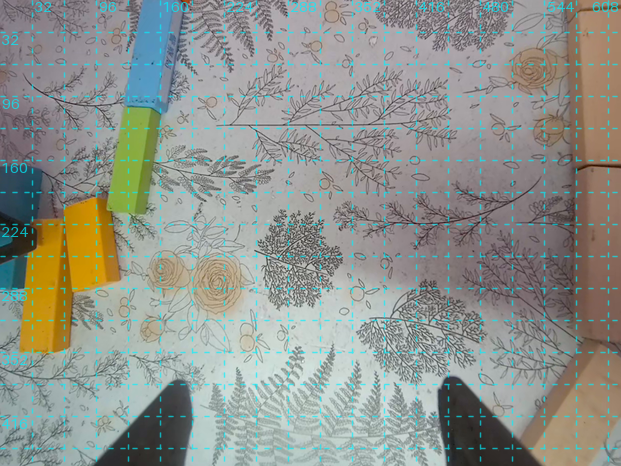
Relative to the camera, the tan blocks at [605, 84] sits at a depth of 7.7 inches.
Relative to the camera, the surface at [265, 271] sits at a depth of 9.5 inches.
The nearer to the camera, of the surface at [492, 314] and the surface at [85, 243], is the surface at [492, 314].
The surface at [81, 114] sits 11.1 inches from the camera.
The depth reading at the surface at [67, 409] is 10.4 inches.
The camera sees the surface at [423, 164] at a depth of 8.9 inches.
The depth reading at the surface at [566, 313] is 8.1 inches.
